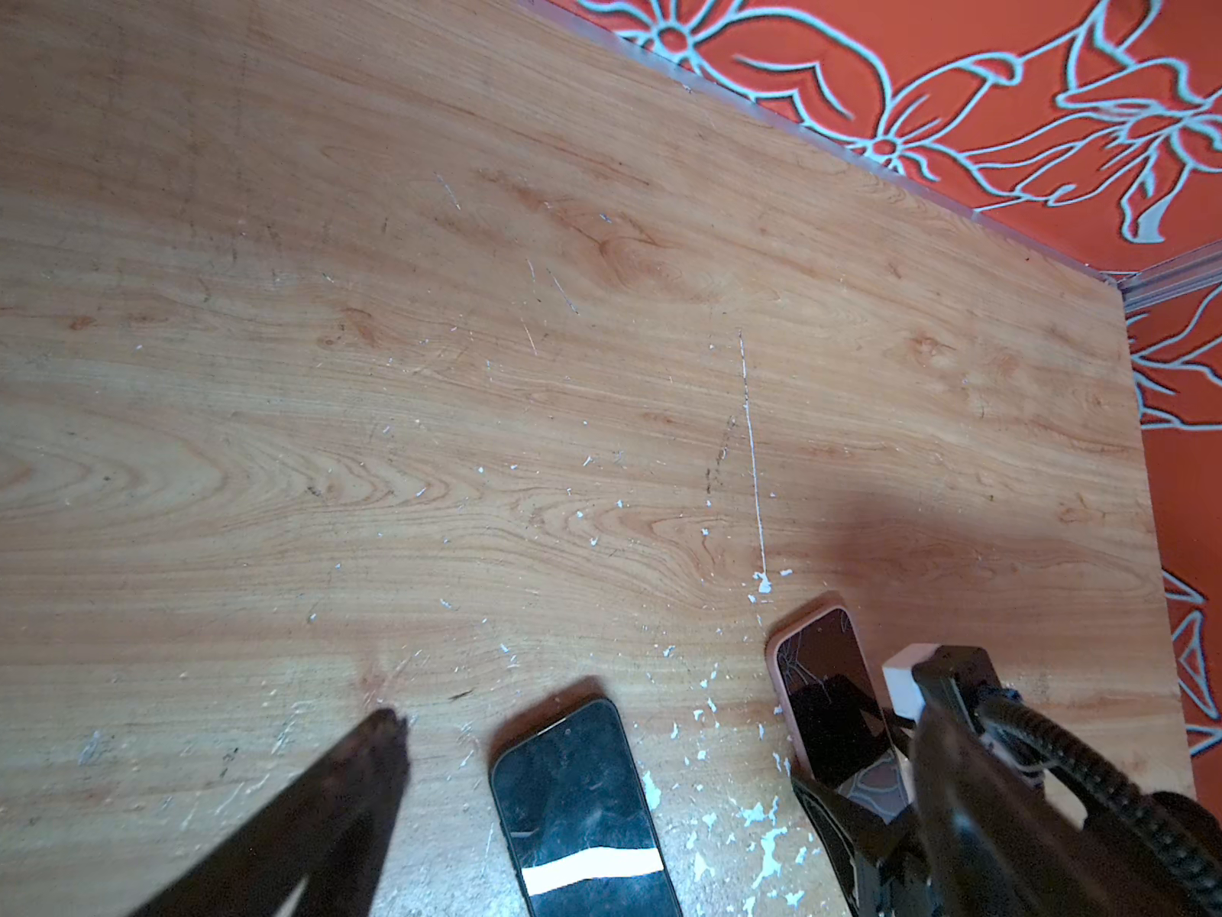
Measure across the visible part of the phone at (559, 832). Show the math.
Physical span: about 7.6 cm
Endpoints: (509, 849), (647, 805)
Span in pixels = sqrt((647 - 509)^2 + (849 - 805)^2) = 145 px
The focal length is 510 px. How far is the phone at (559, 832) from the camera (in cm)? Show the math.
Depth = focal length * physical span / span in pixels = 510 * 7.6 / 145 = 26.7 cm
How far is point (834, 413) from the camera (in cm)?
41.9
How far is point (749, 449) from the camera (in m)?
0.378
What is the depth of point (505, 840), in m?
0.264
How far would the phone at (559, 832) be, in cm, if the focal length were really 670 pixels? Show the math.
Depth = focal length * physical span / span in pixels = 670 * 7.6 / 145 = 35.1 cm
